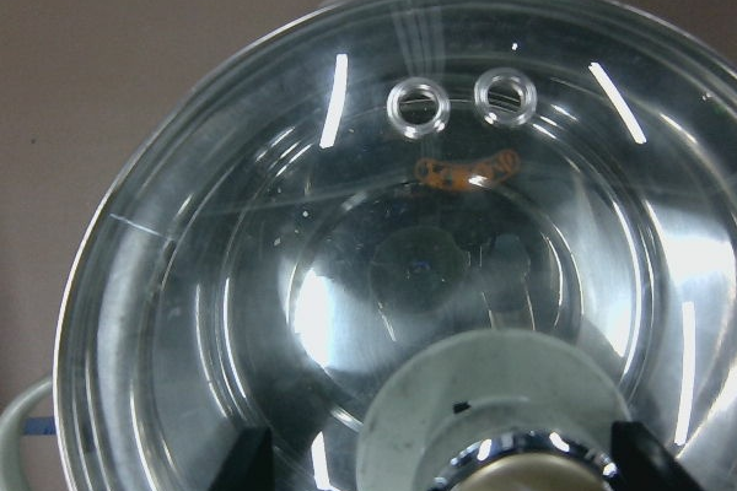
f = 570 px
1. left or right to line up w/ the lid? Answer in a sentence.
The lid lies to the gripper's left.
2. What's the forward offset of the lid from the fingertips along the tool axis? Answer in a sentence.
Along the gripper's pointing direction, the lid lies ahead of the fingertips by 10.2 centimetres.
3. How big a vertical shift, in the gripper frame, aims the gripper at the lid? Answer in a sentence.
In the eye-in-hand camera, the up/down gap between the gripper's aim and the lid is 4.7 centimetres up.
